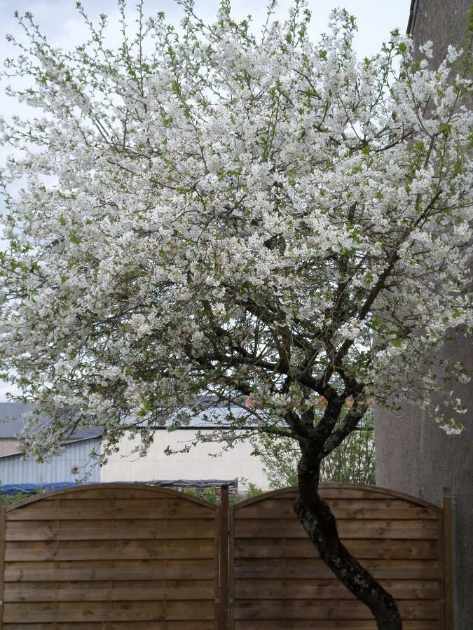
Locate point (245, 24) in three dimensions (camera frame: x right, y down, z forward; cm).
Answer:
(6, -202, 502)

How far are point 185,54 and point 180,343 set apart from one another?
2308 mm

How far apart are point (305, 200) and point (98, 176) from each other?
145 cm

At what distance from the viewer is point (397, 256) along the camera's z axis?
4.37 m

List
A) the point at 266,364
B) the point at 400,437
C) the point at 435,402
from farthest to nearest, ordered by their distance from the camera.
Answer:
the point at 400,437, the point at 435,402, the point at 266,364

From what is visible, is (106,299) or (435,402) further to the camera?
(435,402)

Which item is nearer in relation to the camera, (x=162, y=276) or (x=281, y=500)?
(x=162, y=276)

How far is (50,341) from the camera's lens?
4453mm

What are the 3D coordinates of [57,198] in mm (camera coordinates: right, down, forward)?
(-1198, -782, 4859)

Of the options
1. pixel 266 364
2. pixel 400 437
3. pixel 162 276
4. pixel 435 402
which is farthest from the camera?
pixel 400 437

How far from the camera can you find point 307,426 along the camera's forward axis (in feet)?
17.0

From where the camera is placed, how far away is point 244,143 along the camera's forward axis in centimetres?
470

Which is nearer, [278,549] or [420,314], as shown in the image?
[420,314]

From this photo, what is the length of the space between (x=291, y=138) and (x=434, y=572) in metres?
3.54

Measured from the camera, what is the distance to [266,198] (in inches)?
170

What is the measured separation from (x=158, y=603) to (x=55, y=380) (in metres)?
2.23

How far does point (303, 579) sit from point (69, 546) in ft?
6.12

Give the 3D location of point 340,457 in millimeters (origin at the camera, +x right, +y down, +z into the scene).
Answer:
(1795, 2468, 12547)

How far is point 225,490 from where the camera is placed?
5.71 meters

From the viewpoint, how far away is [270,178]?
14.8 feet

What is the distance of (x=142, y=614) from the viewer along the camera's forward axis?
561cm

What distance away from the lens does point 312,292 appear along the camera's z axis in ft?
14.2

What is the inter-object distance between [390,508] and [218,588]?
4.89 ft
